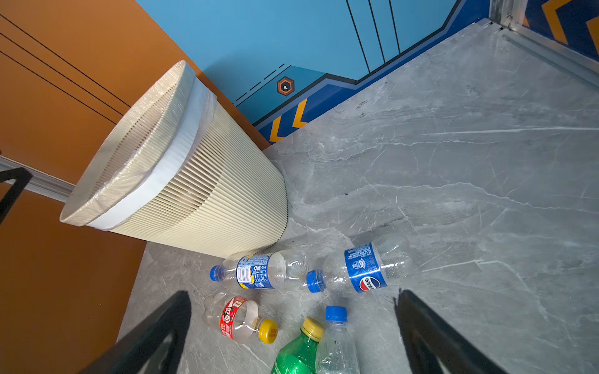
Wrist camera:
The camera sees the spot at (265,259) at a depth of 37.2 cm.
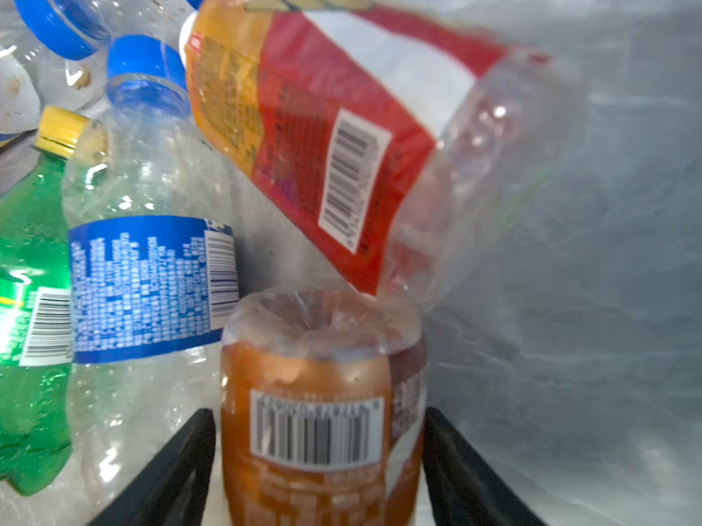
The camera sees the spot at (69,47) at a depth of 11.7 cm.
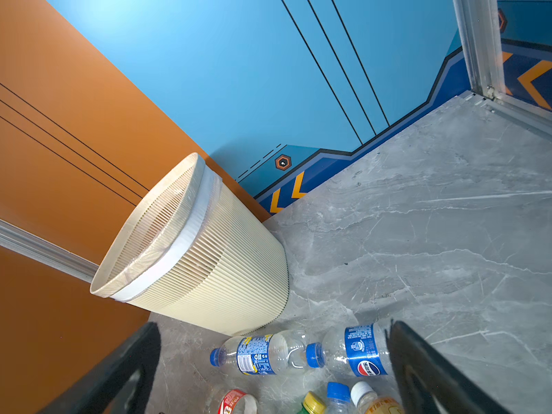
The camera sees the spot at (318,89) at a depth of 51.2 cm.
